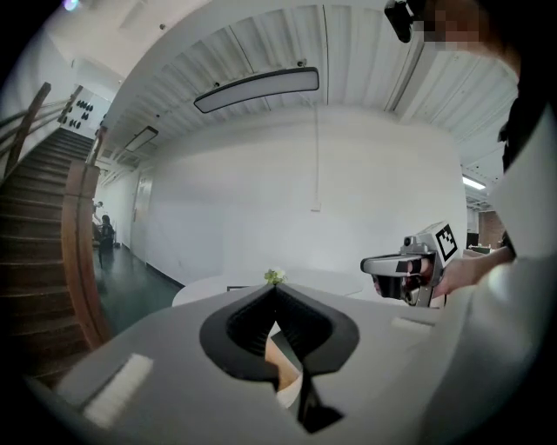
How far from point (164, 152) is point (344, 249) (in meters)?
3.538

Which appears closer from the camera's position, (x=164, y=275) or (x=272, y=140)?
(x=272, y=140)

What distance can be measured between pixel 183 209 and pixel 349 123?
2488 millimetres

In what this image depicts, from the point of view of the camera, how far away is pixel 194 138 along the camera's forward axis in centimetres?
181.0

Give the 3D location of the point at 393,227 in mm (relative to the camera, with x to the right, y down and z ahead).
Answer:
(1138, 67, 1029)

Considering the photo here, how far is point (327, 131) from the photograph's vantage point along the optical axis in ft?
4.115

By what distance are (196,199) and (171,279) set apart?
1.415m

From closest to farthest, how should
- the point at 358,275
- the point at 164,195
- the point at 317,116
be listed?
the point at 358,275 < the point at 317,116 < the point at 164,195

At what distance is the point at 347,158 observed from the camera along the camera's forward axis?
118.4 centimetres

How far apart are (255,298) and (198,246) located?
1.850 meters

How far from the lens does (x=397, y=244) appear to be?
3.303 feet

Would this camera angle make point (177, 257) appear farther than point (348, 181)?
Yes

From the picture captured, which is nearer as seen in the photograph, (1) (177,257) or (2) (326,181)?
(2) (326,181)

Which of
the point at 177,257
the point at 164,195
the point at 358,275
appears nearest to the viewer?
the point at 358,275

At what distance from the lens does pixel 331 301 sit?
72mm

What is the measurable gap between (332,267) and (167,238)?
95.71 inches

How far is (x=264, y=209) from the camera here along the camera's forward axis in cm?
137.5

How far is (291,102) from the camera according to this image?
133.2 centimetres

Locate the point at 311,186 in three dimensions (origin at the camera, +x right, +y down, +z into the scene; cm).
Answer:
(34.2, -34.1, 126.4)

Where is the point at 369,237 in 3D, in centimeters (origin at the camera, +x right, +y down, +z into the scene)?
(87.7, 16.4, 108.9)

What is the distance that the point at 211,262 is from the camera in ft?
4.969

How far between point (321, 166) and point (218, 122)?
5.837ft

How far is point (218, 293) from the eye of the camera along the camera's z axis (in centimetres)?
58.7
